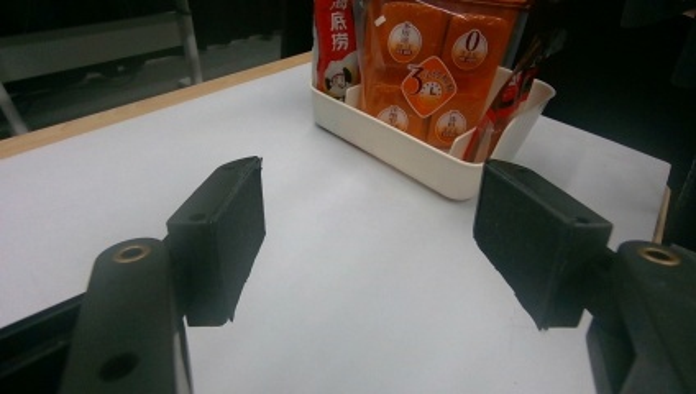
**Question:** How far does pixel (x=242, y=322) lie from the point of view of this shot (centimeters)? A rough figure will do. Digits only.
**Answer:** 24

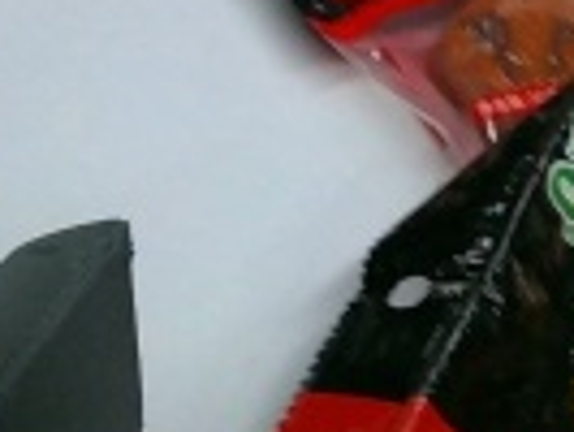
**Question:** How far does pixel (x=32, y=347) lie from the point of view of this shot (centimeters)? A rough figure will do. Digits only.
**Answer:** 8

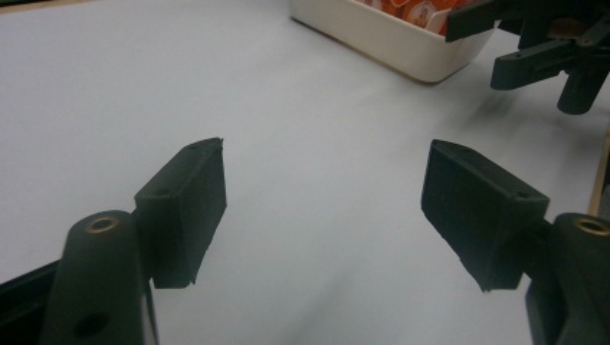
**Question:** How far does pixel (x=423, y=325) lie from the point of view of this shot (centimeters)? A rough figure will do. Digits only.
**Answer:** 15

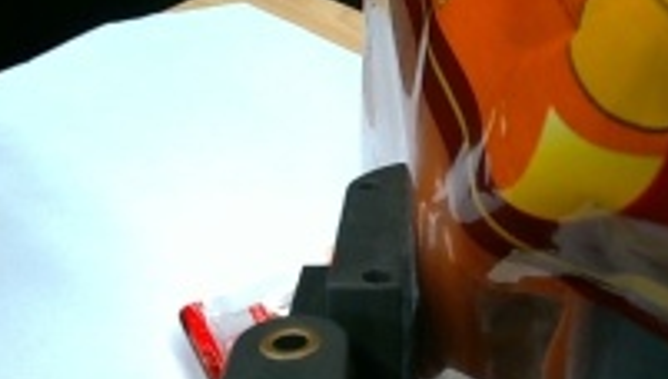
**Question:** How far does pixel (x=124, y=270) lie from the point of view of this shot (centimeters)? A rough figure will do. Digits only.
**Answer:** 45

